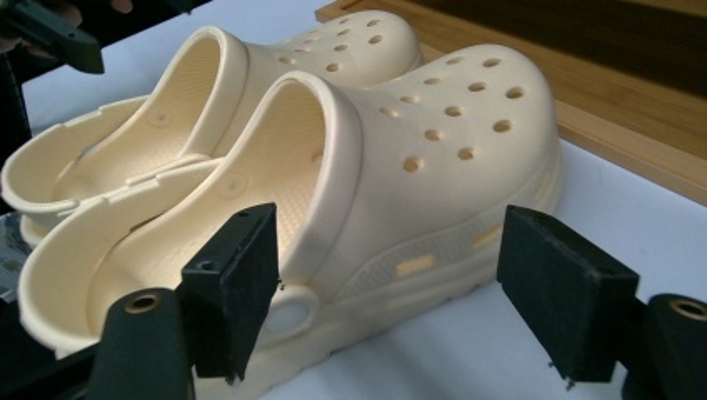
camera range to pixel x=677, y=292: 15.9 centimeters.
camera range to pixel x=474, y=234: 15.4 centimeters.
camera range to pixel x=27, y=210: 17.3 centimeters.
